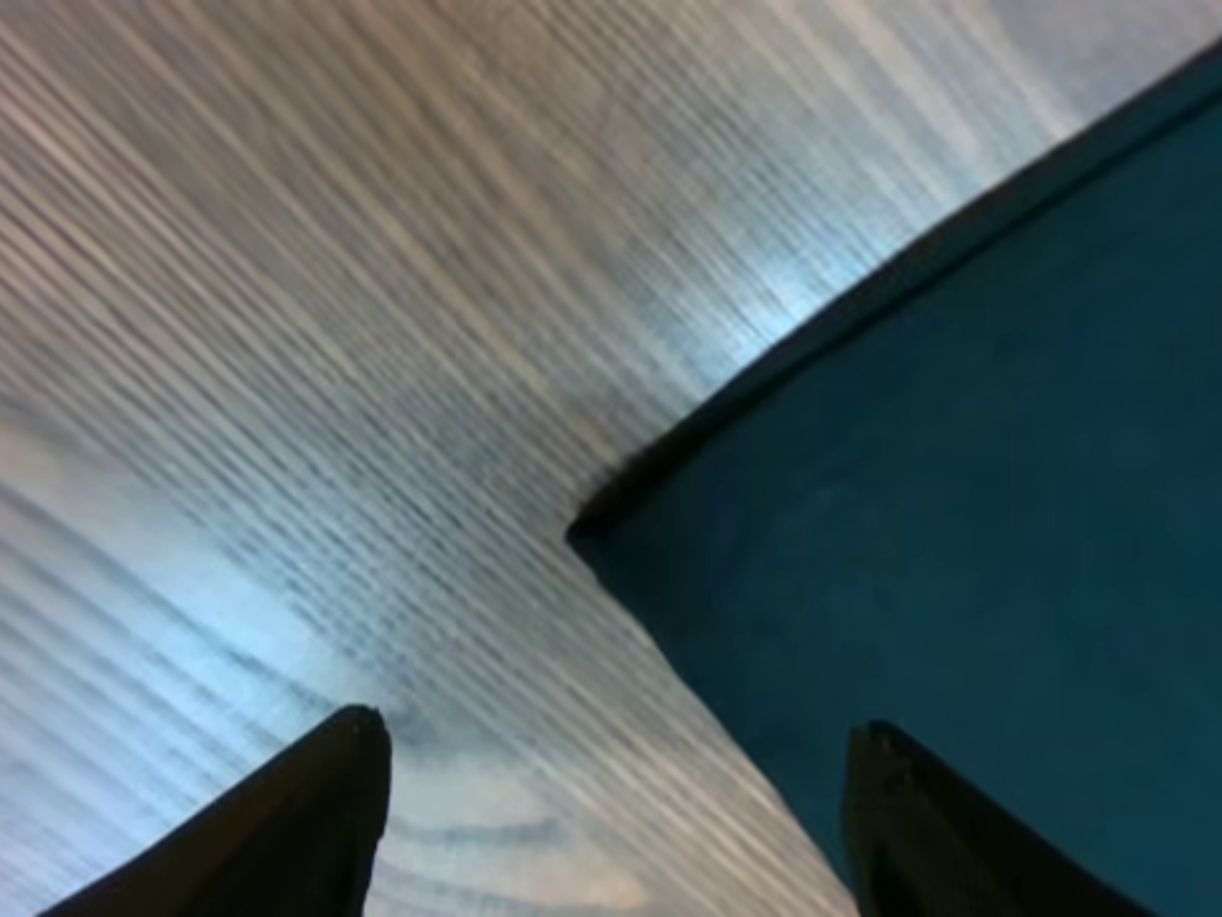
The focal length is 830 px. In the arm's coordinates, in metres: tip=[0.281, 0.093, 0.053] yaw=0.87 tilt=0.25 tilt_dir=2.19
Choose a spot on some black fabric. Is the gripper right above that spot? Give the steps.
Black fabric: at (1039, 533)
Where the gripper would land: (594, 571)
Gap right in the image ≈ 0.084 m
Gap up in the image ≈ 0.007 m
Image right, in the arm's axes = (cos(yaw), sin(yaw)) = (cos(0.87), sin(0.87)) = (0.645, 0.764)
Image up, in the arm's axes = (-sin(yaw), cos(yaw)) = (-0.764, 0.645)
Move = gap right · image right + gap up · image up = 0.084 · (0.645, 0.764) + 0.007 · (-0.764, 0.645) = (0.049, 0.069) m
Target = tip + move = (0.281, 0.093) + (0.049, 0.069) = (0.330, 0.162) m
Length of the move = √(0.049² + 0.069²) = 0.085 m
Lined up (within 0.02 m)? 0.085 ≥ 0.02, so no
